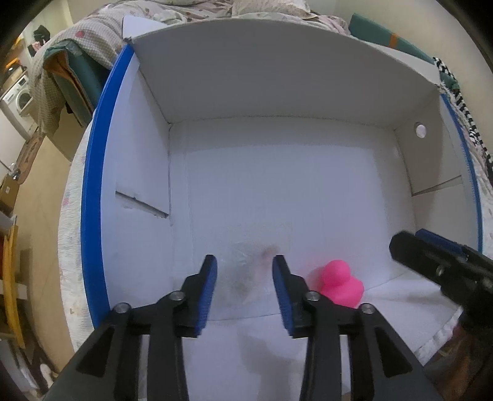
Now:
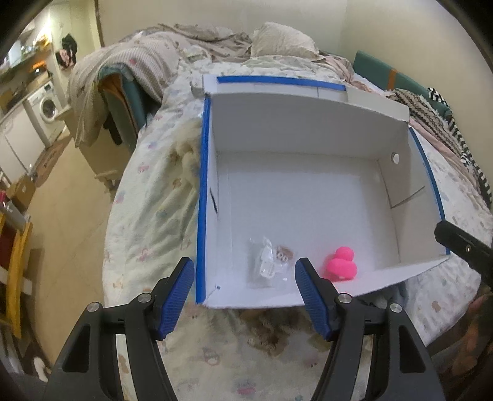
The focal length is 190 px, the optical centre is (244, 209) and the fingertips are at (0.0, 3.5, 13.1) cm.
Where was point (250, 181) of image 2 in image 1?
[217, 159]
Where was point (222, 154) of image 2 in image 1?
[176, 123]
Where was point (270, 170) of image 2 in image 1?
[247, 140]
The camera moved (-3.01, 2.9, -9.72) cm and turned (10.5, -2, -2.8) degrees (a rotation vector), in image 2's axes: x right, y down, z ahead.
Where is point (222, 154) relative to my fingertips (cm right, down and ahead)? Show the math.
Match in image 1: (176, 123)
Lens distortion: too large to triangulate
Depth by eye ≈ 30.7 cm
Right of the camera ≈ -3.8 cm
Down from the camera ≈ -9.3 cm
From the fingertips = (right, down, depth) − fingertips = (-3.8, -9.3, 30.7) − (0.0, 3.5, 13.1) = (-3.8, -12.8, 17.6) cm
Between the fingers? no
